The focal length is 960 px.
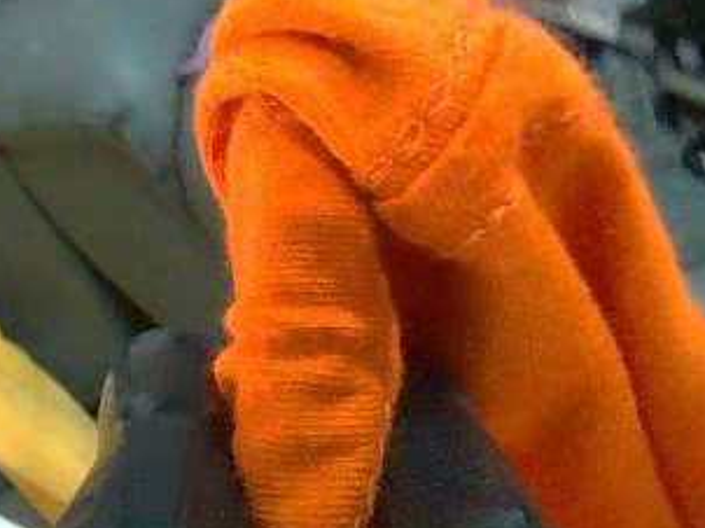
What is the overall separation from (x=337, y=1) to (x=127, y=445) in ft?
0.117

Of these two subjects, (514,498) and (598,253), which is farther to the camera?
(598,253)

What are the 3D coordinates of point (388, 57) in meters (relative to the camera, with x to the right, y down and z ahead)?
(0.002, -0.014, 0.068)

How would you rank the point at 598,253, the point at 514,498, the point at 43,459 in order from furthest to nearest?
the point at 43,459
the point at 598,253
the point at 514,498

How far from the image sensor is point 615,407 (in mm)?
85

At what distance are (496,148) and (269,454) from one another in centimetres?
2.7

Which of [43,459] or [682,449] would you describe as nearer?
[682,449]

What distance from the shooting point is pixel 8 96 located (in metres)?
0.939

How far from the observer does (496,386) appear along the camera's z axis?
0.082 metres

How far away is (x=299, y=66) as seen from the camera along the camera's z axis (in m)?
0.070

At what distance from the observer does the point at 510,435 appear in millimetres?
85

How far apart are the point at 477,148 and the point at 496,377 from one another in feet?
0.074

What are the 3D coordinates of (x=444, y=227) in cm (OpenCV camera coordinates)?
(0.6, -0.3, 7.0)

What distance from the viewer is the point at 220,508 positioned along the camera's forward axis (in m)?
0.062

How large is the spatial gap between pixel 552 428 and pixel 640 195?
2.1 cm

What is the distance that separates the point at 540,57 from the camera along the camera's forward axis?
72 mm

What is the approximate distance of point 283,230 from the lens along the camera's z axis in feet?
0.221

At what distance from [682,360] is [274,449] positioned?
4.2cm

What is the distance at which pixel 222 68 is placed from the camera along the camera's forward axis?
0.075 metres

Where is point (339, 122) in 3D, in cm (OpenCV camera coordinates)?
(-0.1, -1.0, 6.7)

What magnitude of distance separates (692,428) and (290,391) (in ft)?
0.137

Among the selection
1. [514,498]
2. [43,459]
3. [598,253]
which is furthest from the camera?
[43,459]
